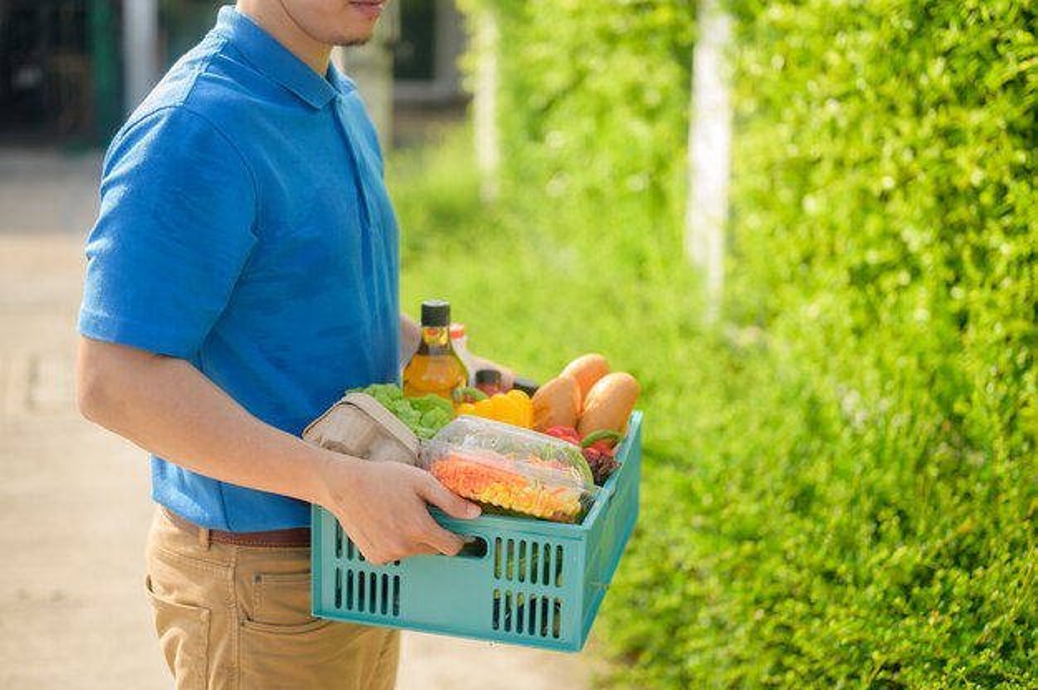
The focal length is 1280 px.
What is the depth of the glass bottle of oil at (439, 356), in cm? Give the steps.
Edges: (442, 300), (433, 395)
Real span ≈ 17.1 cm
Apparent span = √((442 - 433)² + (395 - 300)²) = 95 px
Depth = focal length · real span / apparent span = 1280 · 17.1 / 95 = 230.4 cm
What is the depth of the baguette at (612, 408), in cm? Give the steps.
Edges: (621, 371), (622, 437)
Real span ≈ 12.0 cm
Apparent span = √((622 - 621)² + (437 - 371)²) = 66 px
Depth = focal length · real span / apparent span = 1280 · 12.0 / 66 = 232.7 cm
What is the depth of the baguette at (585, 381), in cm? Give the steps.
Edges: (609, 365), (579, 402)
Real span ≈ 9.6 cm
Apparent span = √((609 - 579)² + (402 - 365)²) = 48 px
Depth = focal length · real span / apparent span = 1280 · 9.6 / 48 = 256.0 cm
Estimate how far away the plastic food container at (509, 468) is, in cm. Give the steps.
Edges: (423, 447), (597, 490)
Real span ≈ 27.2 cm
Apparent span = √((597 - 423)² + (490 - 447)²) = 179 px
Depth = focal length · real span / apparent span = 1280 · 27.2 / 179 = 194.5 cm
